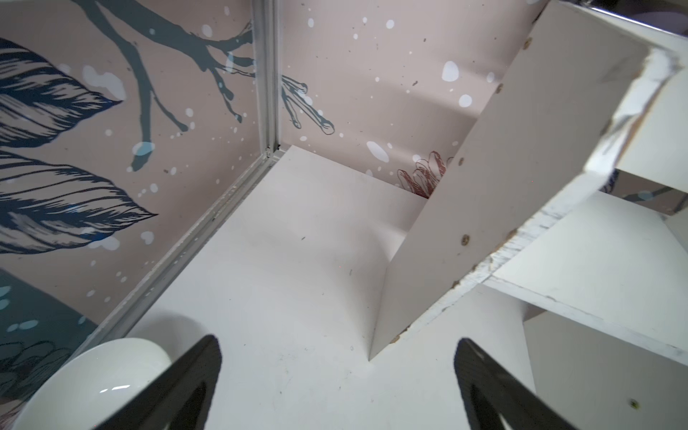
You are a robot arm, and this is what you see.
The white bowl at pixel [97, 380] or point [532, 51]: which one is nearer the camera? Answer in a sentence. Point [532, 51] is nearer.
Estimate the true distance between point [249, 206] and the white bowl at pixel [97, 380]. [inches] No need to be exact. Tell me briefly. Roughly 11 in.
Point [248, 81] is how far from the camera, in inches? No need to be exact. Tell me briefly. 19 in.
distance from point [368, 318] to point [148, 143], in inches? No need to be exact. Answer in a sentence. That's roughly 15 in.
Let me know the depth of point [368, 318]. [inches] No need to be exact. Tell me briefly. About 15 in.
